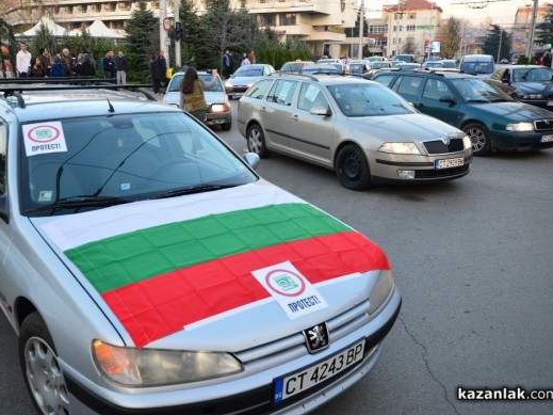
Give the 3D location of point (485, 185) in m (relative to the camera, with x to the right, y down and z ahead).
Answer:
(3.32, -0.36, 8.03)

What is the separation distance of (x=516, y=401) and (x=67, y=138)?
3205mm

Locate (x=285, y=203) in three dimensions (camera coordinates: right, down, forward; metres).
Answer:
(0.06, -0.03, 3.32)

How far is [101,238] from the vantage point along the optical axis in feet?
8.49

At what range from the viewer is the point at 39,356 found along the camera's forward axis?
246 cm

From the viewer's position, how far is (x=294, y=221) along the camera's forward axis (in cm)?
304

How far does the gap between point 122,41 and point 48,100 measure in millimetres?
42386

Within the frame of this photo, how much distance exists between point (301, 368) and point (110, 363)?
2.64 feet

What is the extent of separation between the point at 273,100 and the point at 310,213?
20.5 ft

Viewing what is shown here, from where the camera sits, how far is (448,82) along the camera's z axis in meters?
10.4

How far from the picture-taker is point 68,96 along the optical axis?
3.90 m

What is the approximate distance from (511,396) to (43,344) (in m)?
2.64

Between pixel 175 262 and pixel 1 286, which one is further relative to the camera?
pixel 1 286

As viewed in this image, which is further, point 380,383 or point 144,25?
point 144,25

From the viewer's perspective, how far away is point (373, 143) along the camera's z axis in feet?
23.4

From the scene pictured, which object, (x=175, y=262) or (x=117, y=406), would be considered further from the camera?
(x=175, y=262)

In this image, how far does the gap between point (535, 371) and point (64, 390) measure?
280cm

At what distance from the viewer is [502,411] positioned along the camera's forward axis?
2869 millimetres

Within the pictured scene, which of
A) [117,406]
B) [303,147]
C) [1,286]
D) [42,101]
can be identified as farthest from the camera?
[303,147]

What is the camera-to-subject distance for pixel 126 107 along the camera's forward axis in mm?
3714

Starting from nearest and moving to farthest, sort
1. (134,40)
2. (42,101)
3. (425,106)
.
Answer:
(42,101) < (425,106) < (134,40)

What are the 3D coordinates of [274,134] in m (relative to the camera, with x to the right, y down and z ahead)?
(-0.04, -1.32, 9.09)

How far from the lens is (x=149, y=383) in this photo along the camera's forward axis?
2.00m
